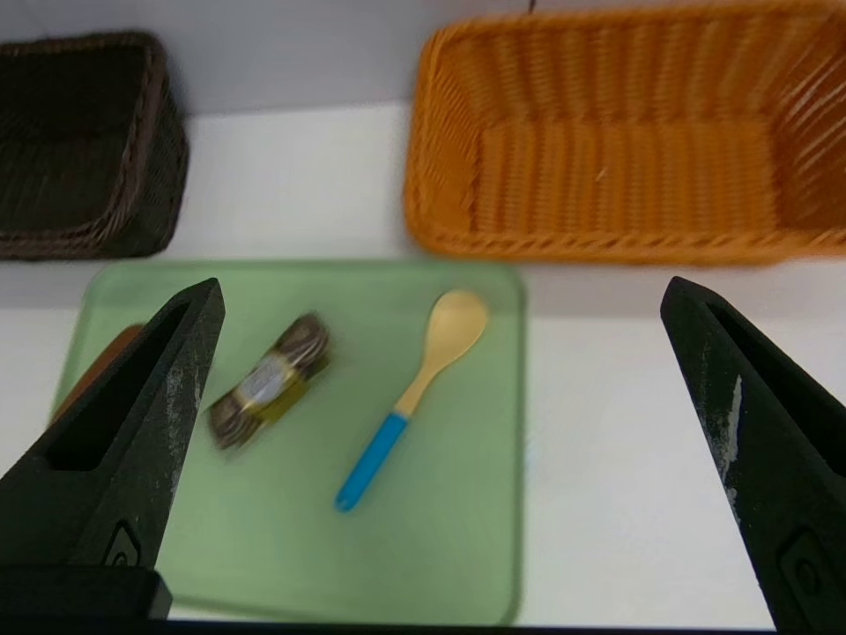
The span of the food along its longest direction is 0.114 metres.
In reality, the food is 0.041 metres wide.
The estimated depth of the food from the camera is 0.414 metres.
